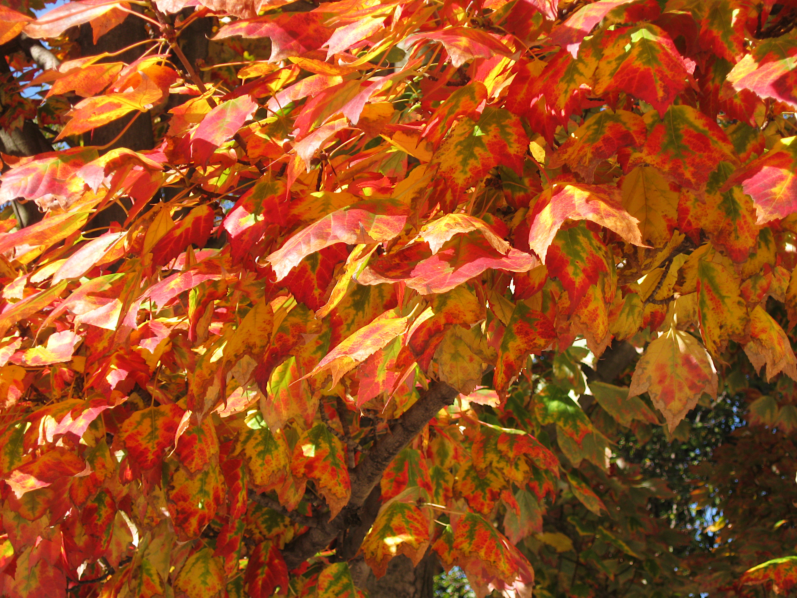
| the red and yellow variegated leaf at [443, 264] overall length | 13.6 centimetres |
| the red and yellow variegated leaf at [443, 264] depth from viewpoint | 77.3 centimetres |
